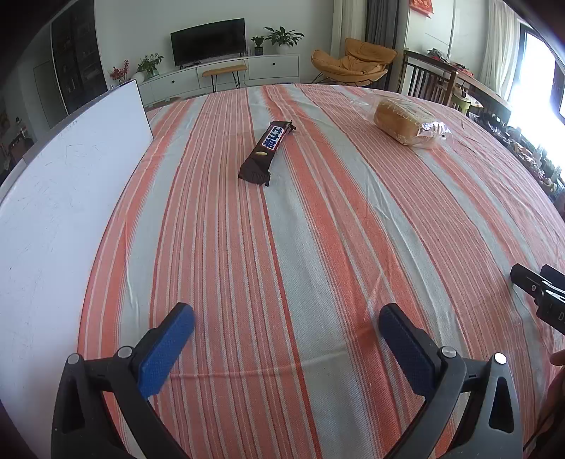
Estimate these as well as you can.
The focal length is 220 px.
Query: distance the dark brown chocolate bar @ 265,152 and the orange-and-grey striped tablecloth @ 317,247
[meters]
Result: roughly 0.096 m
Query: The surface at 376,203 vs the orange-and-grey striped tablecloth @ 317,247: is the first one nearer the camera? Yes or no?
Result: no
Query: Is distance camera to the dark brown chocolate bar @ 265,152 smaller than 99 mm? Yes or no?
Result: no
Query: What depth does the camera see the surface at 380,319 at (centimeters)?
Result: Around 10.5 cm.
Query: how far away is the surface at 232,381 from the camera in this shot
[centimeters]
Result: Close to 9.1 cm.
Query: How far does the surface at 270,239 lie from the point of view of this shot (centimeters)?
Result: Approximately 14.3 cm.
